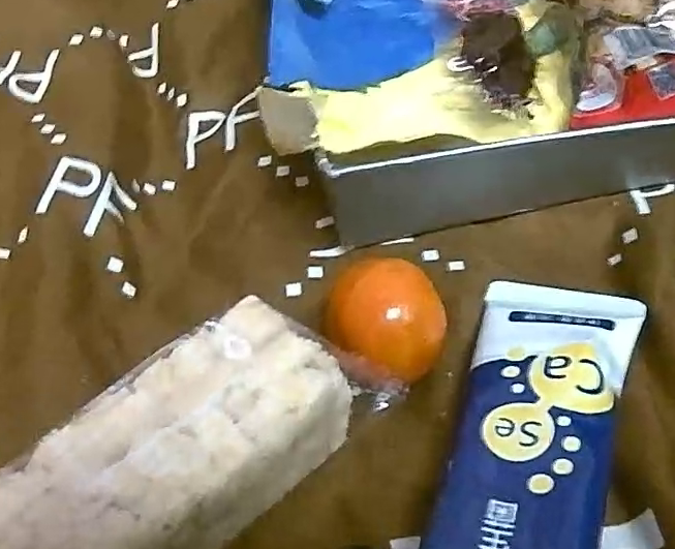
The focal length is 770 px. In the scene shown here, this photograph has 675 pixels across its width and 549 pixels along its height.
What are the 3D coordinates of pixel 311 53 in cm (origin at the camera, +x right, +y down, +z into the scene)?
(-1.1, -7.6, 25.7)

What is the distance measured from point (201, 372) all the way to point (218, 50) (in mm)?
180

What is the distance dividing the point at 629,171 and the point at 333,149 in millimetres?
91

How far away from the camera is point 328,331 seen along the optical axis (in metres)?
0.193

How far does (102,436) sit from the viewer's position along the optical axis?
14.9 cm

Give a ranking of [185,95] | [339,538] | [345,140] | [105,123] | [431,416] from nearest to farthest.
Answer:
[339,538]
[431,416]
[345,140]
[105,123]
[185,95]

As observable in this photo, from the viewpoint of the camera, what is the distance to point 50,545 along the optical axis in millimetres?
129

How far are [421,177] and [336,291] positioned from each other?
0.043 meters

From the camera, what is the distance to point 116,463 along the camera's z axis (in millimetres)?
145

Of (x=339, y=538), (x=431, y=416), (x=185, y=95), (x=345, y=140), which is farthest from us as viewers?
(x=185, y=95)

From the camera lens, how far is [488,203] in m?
0.225

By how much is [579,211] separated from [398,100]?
7.2 cm

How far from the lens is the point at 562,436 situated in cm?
15.9

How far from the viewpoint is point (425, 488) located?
0.173 m

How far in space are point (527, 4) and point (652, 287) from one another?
0.145 m

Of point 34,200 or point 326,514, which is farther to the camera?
point 34,200

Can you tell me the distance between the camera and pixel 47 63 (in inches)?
10.77

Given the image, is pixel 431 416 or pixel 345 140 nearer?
pixel 431 416

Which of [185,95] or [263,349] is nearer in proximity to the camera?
[263,349]

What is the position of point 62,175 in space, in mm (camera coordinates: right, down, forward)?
(-90, -34, 236)

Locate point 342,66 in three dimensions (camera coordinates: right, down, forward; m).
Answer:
(0.000, -0.074, 0.267)

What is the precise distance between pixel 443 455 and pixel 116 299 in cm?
10.7

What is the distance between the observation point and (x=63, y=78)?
270 mm
